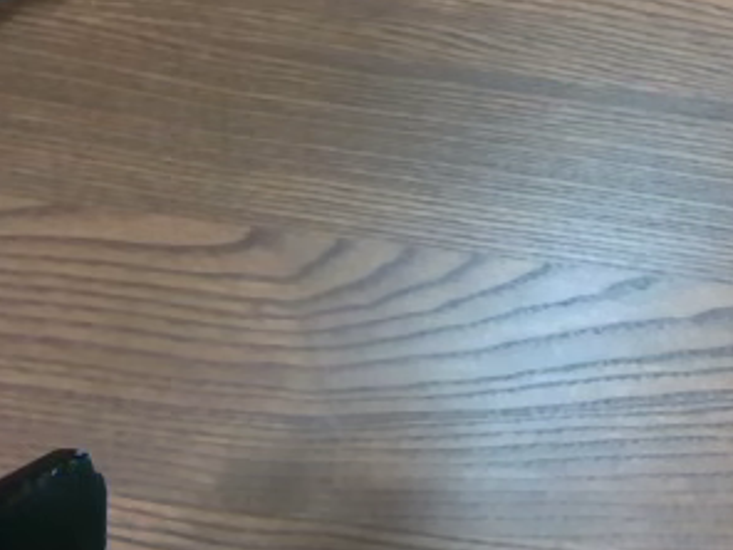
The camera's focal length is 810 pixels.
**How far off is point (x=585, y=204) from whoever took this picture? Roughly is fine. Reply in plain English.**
The distance between the lens and point (x=585, y=204) is 36cm.

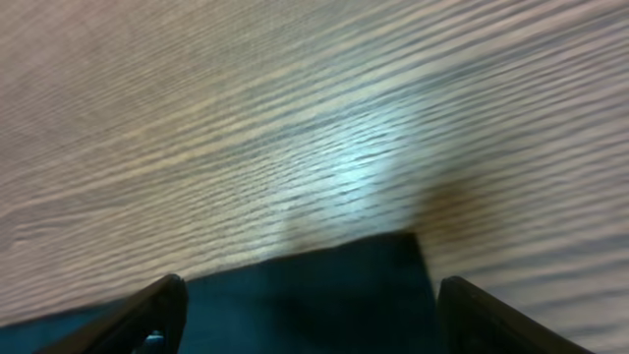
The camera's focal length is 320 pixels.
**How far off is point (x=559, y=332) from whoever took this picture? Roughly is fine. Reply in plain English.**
The distance between the lens and point (x=559, y=332) is 13cm.

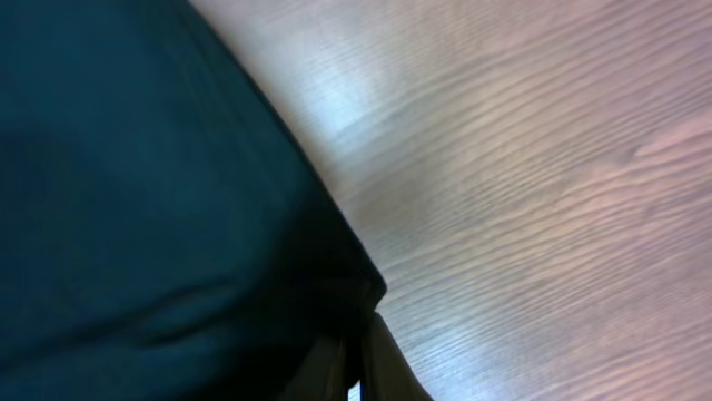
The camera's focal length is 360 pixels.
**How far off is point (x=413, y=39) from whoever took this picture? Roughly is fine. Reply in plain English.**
The distance between the lens and point (x=413, y=39) is 27cm.

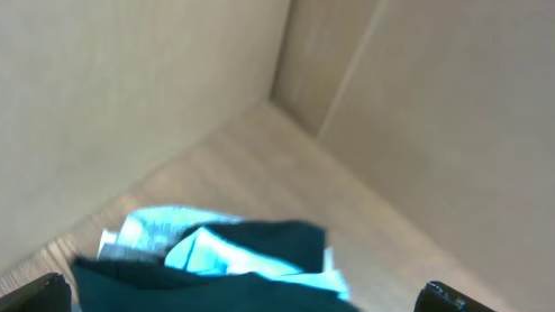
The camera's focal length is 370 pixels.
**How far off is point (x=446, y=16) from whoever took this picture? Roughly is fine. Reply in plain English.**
The distance between the lens and point (x=446, y=16) is 36cm.

